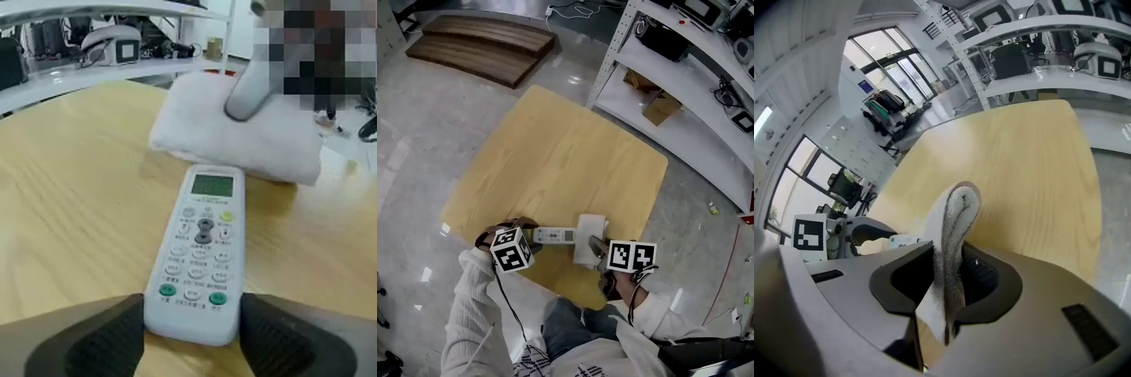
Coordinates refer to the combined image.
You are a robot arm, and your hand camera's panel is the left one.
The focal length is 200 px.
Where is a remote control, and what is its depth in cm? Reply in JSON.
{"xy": [198, 249], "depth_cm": 10.7}
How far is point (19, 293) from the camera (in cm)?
10.1
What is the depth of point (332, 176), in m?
0.207
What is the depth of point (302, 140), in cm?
16.1
